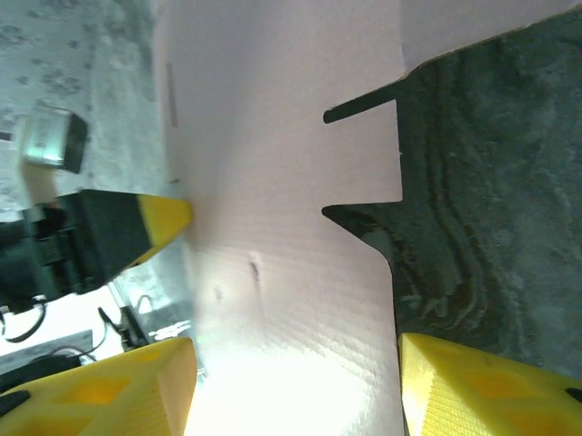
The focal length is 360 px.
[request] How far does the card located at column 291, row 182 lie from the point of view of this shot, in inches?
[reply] 8.0 inches.
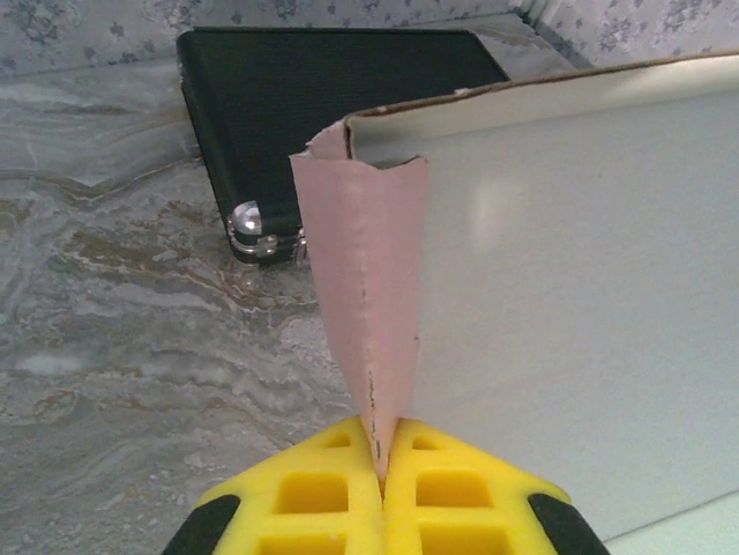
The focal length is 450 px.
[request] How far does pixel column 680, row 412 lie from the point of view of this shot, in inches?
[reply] 5.9 inches.
